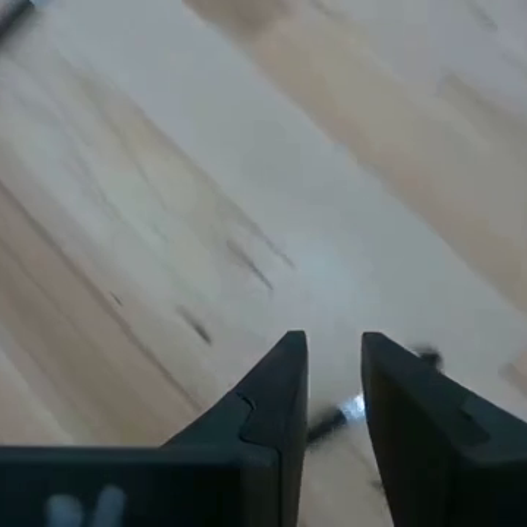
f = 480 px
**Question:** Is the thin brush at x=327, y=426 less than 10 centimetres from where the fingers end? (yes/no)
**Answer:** yes

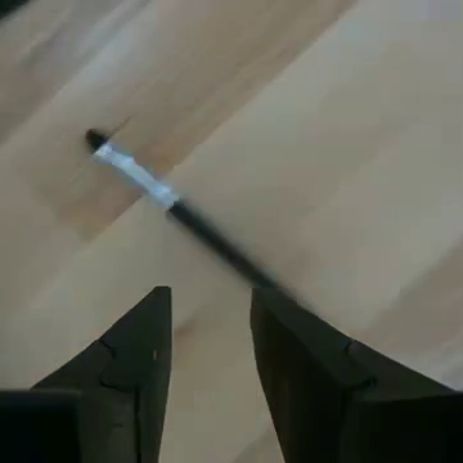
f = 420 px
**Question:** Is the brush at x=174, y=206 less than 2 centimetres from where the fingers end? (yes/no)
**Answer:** no

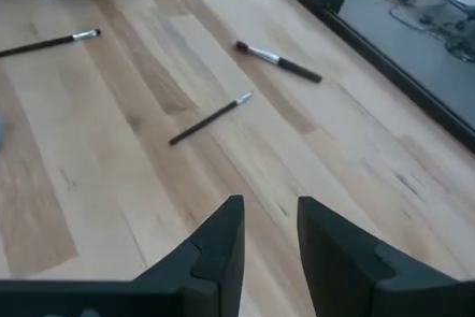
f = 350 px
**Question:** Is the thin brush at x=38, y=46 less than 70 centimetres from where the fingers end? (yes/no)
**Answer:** yes

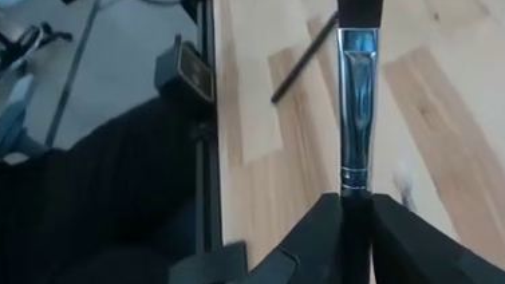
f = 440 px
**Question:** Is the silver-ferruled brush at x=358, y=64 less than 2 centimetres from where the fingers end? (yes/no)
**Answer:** no

